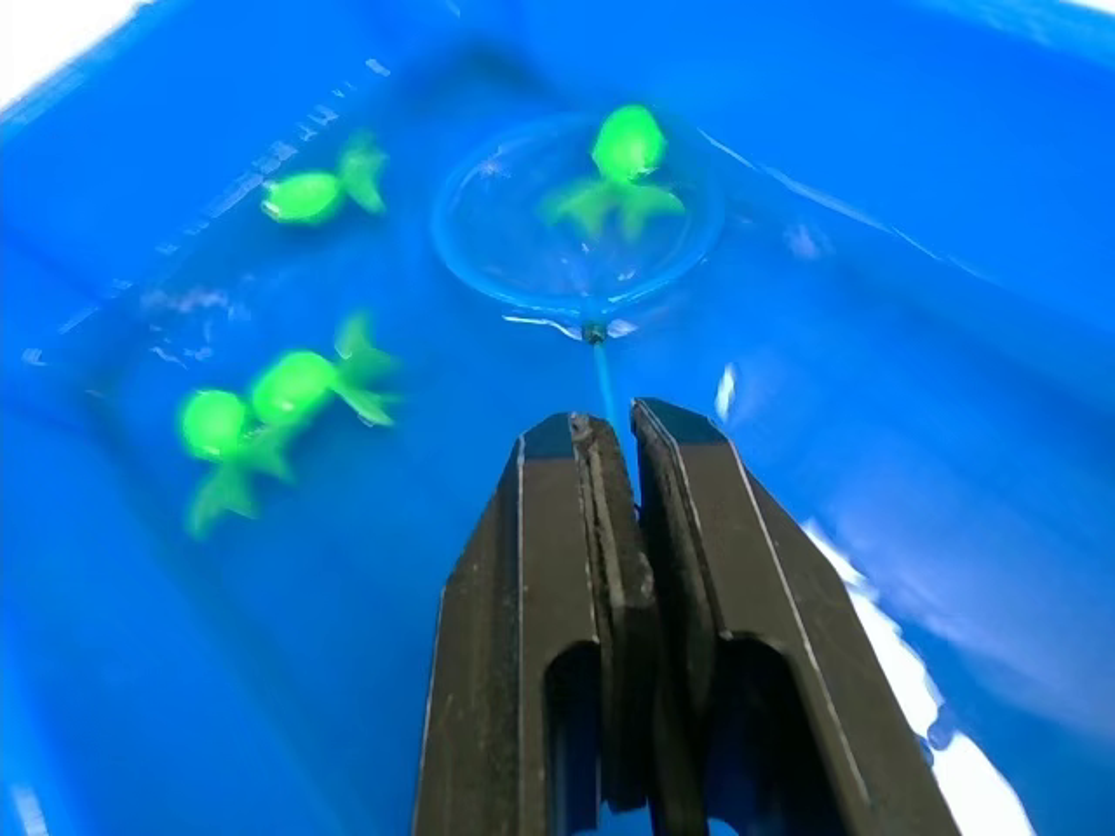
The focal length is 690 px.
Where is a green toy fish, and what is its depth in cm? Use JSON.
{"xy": [307, 199], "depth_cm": 19.6}
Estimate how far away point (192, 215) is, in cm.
19.0
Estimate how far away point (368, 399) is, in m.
0.17
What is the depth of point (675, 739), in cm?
6.3
